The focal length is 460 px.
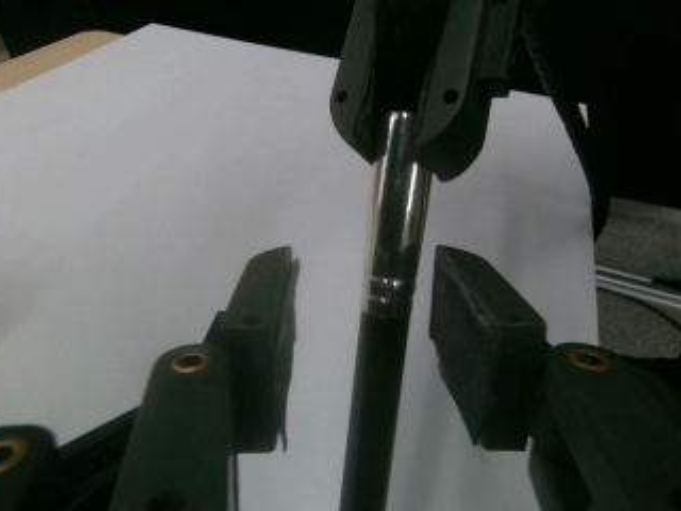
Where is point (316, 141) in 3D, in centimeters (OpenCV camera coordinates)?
(-2.0, -9.2, 37.1)

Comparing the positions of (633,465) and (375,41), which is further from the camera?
(375,41)

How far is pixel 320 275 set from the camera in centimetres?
26.3

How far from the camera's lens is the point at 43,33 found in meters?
1.175

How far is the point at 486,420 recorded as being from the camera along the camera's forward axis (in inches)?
3.09

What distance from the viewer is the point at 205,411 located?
6.0 cm

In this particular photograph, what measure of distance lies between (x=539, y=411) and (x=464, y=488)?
130mm

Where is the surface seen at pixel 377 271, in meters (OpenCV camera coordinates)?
(0.008, 0.003, 0.100)

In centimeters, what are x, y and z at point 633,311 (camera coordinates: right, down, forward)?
(68.7, 13.3, 111.1)

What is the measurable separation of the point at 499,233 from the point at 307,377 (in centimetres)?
16.4

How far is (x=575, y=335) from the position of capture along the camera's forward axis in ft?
0.808

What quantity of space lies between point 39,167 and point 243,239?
170mm

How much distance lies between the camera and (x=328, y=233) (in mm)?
290

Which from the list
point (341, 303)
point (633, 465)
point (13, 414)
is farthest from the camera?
point (341, 303)

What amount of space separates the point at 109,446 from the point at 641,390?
0.075 m

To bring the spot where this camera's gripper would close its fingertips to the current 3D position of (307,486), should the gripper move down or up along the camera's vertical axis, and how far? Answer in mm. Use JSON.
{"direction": "down", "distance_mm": 82}

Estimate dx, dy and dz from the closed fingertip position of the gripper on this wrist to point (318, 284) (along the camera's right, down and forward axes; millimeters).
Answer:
(-17, 9, 144)

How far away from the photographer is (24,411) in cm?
18.8

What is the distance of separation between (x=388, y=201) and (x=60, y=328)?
19.6 centimetres

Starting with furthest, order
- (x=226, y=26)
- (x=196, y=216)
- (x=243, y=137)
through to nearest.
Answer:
(x=226, y=26) → (x=243, y=137) → (x=196, y=216)

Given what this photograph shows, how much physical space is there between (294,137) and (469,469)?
275 mm

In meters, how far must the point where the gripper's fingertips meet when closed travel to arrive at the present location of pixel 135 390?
0.140

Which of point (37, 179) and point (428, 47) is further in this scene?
point (37, 179)

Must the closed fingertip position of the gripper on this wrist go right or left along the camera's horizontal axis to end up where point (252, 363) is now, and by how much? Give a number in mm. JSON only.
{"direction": "left", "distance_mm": 19}

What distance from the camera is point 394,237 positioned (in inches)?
4.09

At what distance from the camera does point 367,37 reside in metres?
0.107
